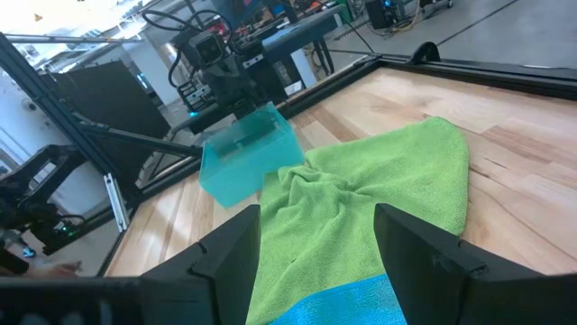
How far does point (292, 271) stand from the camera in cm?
30.7

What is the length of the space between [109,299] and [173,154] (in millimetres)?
795

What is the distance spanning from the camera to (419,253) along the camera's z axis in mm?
76

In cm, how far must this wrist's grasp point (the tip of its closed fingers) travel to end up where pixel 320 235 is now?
22.6

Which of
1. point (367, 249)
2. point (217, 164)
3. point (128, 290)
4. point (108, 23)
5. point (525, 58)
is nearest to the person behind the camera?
point (128, 290)

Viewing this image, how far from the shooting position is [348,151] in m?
0.458

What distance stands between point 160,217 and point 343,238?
47.1 centimetres

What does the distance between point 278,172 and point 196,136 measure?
70.0 cm

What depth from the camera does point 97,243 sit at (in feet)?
2.258

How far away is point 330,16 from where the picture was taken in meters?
1.113

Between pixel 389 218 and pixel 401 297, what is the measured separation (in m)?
0.023

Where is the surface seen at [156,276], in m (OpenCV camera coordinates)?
(-0.025, 0.022, 0.056)

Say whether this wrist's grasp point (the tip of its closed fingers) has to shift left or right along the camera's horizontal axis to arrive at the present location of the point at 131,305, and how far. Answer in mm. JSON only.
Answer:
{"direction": "left", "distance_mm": 30}

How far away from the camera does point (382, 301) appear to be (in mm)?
233

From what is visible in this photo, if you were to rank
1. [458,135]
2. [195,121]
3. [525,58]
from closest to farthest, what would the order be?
[458,135] < [195,121] < [525,58]

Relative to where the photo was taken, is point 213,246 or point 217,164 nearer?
point 213,246

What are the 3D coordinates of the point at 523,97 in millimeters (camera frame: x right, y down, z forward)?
(297, -84, 366)

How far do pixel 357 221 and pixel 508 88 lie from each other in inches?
11.40

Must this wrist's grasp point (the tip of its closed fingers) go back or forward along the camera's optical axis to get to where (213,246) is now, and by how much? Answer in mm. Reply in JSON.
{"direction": "back", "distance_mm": 39}

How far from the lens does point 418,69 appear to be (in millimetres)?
596

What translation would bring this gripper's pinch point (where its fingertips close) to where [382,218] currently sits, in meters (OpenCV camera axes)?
(0.021, 0.000, -0.011)

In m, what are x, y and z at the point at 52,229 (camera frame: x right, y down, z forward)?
(-0.627, 0.174, 0.769)

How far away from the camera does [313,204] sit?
0.394m

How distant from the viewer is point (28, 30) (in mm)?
3374

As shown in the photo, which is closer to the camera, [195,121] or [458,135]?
[458,135]

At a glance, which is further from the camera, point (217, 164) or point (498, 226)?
point (217, 164)

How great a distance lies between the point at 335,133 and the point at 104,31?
13.936ft
